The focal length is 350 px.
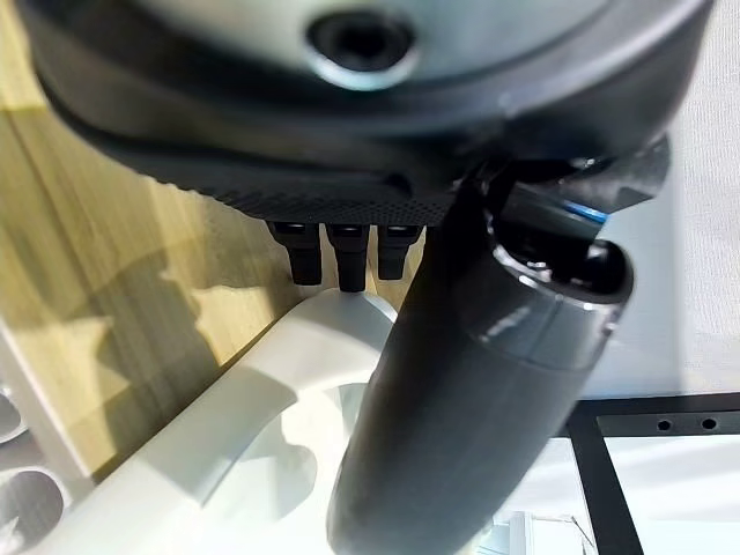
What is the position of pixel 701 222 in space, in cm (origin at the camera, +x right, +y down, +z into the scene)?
(22.7, -4.9, 24.7)

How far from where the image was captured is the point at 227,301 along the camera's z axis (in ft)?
0.49

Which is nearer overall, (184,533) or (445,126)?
(445,126)

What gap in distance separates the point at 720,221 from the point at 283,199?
0.31 metres

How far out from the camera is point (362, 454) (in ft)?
0.23

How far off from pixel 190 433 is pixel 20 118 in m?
0.10

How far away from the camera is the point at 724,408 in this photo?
27.8cm

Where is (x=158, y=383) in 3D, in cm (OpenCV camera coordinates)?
(-7.7, 3.1, 12.0)

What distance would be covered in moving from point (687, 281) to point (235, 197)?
0.33m

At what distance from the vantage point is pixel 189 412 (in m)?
0.12

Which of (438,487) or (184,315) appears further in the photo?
(184,315)

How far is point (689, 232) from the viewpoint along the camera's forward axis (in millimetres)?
251

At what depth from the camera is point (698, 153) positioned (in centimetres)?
23.2

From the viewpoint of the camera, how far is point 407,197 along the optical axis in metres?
0.07

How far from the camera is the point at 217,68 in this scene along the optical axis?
0.134 ft

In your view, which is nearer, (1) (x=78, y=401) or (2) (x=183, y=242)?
(1) (x=78, y=401)

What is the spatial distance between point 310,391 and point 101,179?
0.10 m

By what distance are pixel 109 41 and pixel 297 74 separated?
2.1cm

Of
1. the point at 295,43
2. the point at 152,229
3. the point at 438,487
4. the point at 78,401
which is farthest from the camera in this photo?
the point at 152,229

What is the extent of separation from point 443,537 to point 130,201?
0.14 metres

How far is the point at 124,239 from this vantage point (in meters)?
0.12

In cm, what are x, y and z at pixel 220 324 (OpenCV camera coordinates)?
(-6.8, 1.4, 14.4)

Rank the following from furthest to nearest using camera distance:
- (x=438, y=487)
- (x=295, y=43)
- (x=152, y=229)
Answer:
(x=152, y=229) > (x=438, y=487) > (x=295, y=43)
